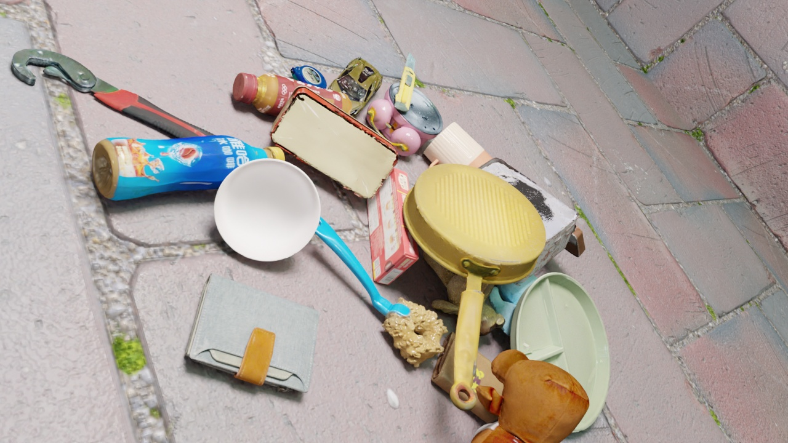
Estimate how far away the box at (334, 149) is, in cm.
78.4
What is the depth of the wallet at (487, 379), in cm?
74.5
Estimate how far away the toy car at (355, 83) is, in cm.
96.6
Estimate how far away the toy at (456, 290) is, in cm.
81.6
